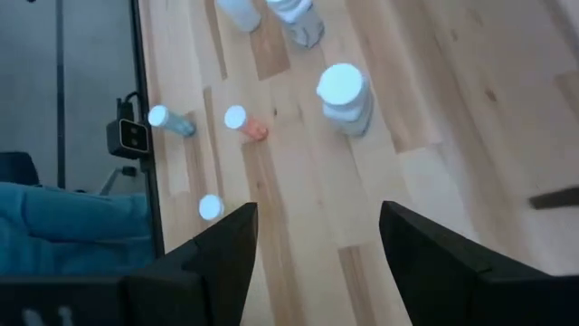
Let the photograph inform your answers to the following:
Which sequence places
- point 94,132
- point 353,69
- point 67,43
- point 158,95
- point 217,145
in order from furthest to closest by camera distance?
point 67,43 → point 94,132 → point 158,95 → point 217,145 → point 353,69

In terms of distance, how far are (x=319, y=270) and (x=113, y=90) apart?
1890 millimetres

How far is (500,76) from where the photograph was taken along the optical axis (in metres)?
0.287

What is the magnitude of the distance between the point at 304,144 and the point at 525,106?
222 mm

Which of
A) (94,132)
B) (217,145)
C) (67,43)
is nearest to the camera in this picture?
(217,145)

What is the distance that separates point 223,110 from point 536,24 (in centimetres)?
35.9

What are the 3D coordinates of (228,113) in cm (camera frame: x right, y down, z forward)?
(-7.0, -5.7, 32.1)

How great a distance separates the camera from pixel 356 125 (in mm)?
294

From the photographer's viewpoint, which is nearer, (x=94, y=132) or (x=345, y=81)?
(x=345, y=81)

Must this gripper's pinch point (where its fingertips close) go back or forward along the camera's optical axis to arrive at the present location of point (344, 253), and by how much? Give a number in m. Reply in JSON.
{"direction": "forward", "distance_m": 0.202}

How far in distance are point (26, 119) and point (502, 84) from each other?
107.06 inches

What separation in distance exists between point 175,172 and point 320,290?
0.252m

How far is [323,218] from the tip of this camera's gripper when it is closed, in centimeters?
22.2

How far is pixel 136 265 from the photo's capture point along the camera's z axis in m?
0.986

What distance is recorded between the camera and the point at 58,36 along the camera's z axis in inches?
81.90

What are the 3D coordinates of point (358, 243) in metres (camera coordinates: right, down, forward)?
(0.070, 0.082, 0.308)

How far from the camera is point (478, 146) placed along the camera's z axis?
0.931 feet

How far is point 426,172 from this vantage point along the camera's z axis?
0.971 feet

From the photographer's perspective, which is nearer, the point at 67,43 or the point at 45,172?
the point at 45,172

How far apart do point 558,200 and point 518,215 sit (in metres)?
0.033

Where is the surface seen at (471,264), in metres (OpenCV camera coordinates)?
(0.038, 0.021, 0.061)

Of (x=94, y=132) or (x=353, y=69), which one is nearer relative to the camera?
(x=353, y=69)

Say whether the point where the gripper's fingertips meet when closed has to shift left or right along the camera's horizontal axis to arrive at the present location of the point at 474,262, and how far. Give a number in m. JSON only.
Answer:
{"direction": "right", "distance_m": 0.028}

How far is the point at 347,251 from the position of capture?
12.22 inches

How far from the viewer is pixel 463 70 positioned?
30.0 cm

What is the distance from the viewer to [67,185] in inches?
68.71

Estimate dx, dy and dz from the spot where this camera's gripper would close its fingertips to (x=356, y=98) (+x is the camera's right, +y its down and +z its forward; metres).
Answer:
(0.045, -0.076, 0.143)
